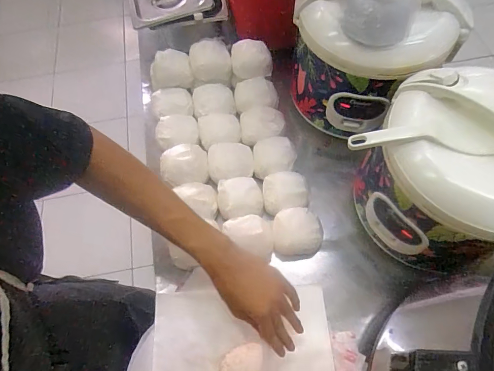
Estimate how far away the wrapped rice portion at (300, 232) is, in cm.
60.0
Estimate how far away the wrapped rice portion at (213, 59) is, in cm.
72.1
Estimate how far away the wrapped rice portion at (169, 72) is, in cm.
71.9
